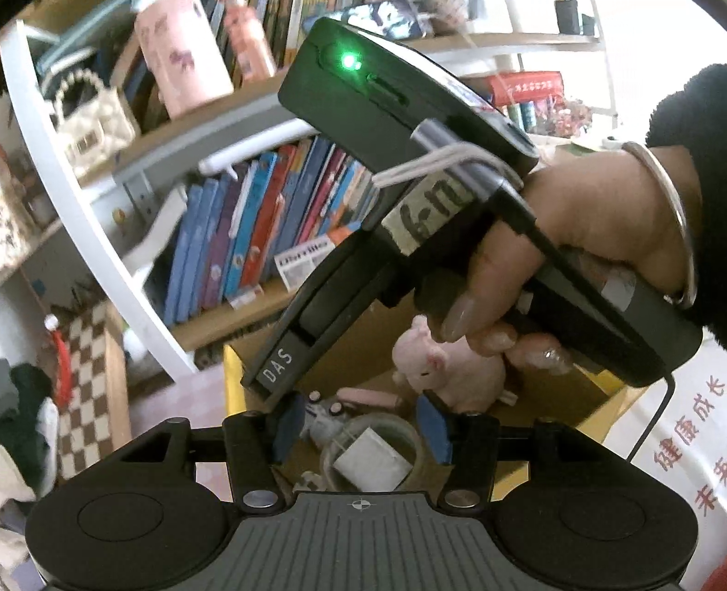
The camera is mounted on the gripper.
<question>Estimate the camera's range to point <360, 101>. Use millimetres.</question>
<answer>75 mm from the camera.</answer>
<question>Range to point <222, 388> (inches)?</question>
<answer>Approximately 16.7 in.</answer>
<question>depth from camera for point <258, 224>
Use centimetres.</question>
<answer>Somewhere near 49.1 cm.</answer>
